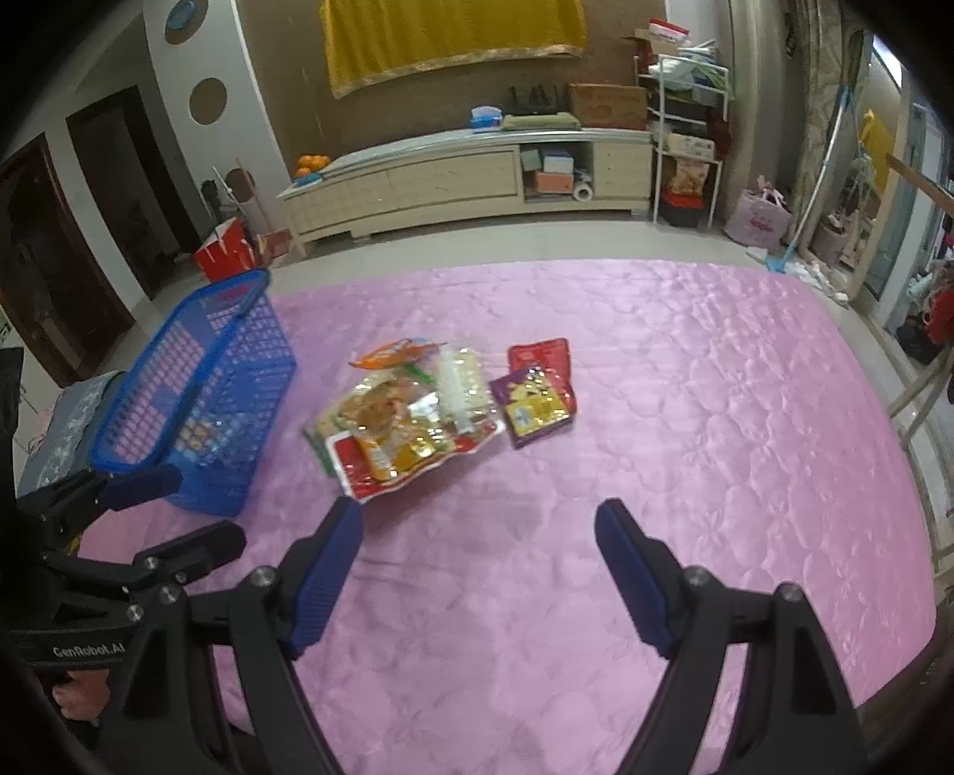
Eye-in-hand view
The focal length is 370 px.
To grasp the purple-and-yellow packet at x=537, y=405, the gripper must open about 5.0 centimeters.
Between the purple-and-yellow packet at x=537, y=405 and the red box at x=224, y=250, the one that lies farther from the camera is the red box.
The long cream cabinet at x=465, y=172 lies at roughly 127.9 centimeters from the camera.
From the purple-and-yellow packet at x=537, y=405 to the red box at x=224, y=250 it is 167.2 centimeters.
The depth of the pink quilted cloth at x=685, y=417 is 28.6 centimeters.
